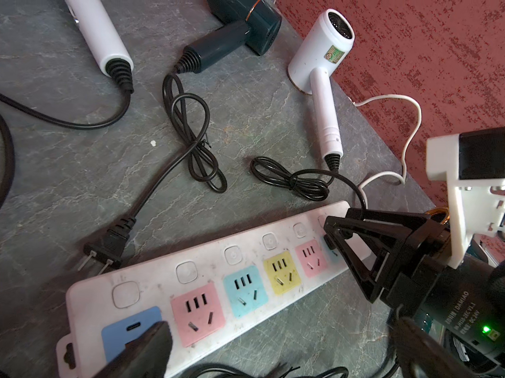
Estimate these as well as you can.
The horizontal offset in the image from the tool tip to the loose black plug at x=107, y=246 is 14 centimetres to the left.
Depth-wise, along the approach, the loose black plug at x=107, y=246 lies in front of the fingers by 8 centimetres.
